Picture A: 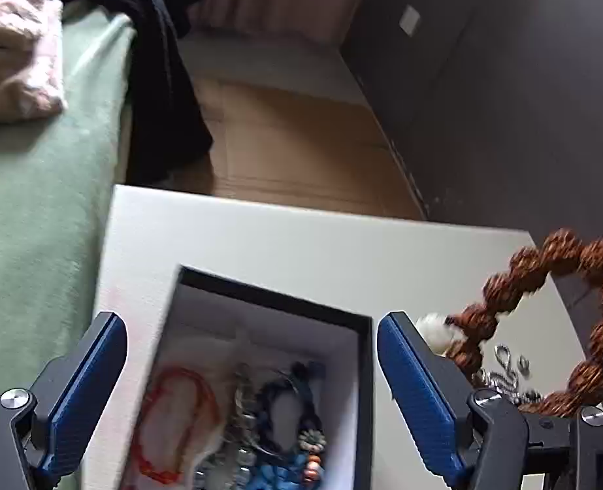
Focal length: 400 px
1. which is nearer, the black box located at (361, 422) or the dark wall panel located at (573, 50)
The black box
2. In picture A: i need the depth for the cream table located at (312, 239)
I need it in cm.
Approximately 30.3 centimeters
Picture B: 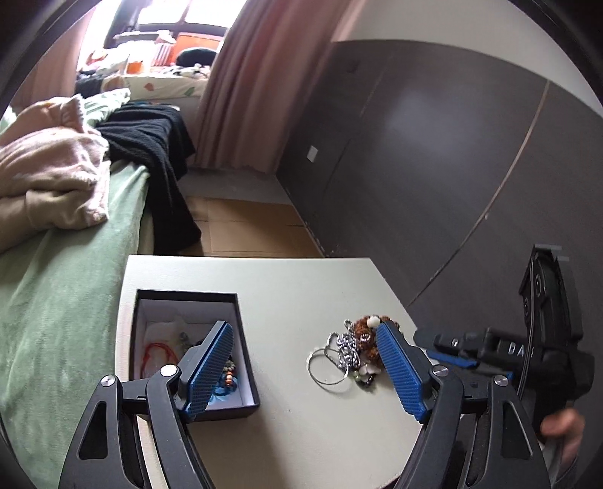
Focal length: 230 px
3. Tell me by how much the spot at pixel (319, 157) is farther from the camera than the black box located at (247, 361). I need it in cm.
Approximately 104.0 centimeters
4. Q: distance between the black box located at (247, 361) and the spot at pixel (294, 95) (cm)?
Approximately 155.1 centimeters
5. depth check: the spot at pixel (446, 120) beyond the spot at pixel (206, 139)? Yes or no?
No
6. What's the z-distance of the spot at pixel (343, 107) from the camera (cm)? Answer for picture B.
Approximately 102.1 centimeters
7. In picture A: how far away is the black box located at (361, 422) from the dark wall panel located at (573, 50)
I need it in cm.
Approximately 85.5 centimeters
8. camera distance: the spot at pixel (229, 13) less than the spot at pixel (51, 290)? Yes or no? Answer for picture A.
No
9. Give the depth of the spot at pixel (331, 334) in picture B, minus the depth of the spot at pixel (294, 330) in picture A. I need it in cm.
8.4 centimeters
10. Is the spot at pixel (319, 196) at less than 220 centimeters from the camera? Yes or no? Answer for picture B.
Yes
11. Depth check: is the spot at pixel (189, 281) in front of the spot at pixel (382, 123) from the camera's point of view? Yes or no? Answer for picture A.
Yes
